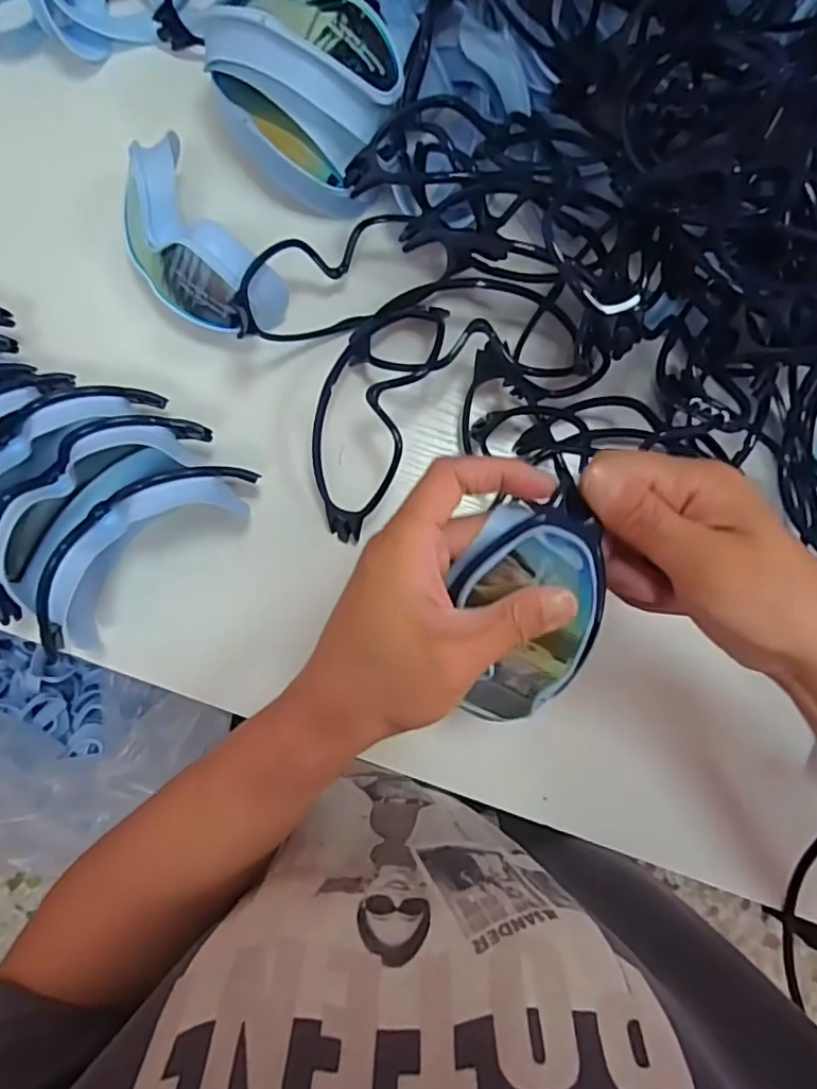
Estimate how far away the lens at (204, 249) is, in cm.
36.9
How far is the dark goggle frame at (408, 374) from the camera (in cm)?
37.0
